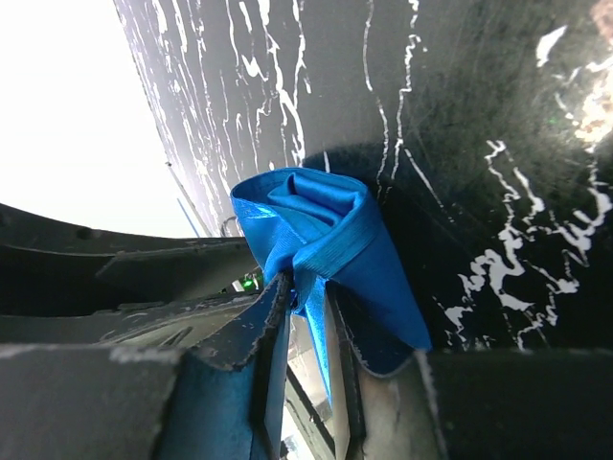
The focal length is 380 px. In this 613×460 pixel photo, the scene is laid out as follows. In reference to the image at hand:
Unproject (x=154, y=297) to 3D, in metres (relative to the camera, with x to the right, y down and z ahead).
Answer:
(-0.076, 0.031, 0.183)

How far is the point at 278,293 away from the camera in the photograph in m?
0.121

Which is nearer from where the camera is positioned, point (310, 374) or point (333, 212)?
point (333, 212)

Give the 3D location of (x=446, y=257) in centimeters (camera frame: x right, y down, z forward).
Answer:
(3.6, 0.6, 9.9)

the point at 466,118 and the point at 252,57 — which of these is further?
the point at 252,57

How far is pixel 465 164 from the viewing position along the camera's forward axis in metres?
0.081

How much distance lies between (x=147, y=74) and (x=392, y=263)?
1.451ft

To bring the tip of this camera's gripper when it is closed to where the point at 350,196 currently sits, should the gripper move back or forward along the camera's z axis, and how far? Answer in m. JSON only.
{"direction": "back", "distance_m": 0.033}

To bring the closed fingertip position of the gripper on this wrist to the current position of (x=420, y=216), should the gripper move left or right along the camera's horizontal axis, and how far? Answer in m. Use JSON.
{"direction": "right", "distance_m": 0.032}

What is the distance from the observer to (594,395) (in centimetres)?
3.1

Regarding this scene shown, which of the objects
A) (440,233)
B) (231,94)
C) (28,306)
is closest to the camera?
(440,233)

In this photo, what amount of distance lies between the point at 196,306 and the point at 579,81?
136 mm

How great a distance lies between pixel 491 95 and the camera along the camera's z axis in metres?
0.069

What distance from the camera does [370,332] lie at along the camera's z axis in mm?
89

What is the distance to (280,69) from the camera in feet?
0.459

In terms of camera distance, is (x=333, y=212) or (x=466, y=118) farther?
(x=333, y=212)

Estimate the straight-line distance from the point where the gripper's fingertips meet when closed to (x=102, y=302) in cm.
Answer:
10.4

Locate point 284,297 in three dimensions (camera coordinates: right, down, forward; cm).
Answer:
(-0.8, 2.1, 12.2)

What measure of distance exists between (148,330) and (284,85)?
0.352 feet

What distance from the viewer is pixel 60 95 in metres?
0.522

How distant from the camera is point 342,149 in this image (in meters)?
0.124

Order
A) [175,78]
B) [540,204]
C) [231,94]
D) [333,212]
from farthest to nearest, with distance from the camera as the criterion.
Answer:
[175,78] > [231,94] > [333,212] > [540,204]

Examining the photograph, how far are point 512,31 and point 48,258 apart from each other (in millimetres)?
176

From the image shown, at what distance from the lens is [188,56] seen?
0.803 ft

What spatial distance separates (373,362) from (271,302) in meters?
0.050

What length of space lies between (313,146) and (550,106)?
0.090 meters

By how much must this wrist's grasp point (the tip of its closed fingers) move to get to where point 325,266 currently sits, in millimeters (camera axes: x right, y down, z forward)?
(6, -9, -33)
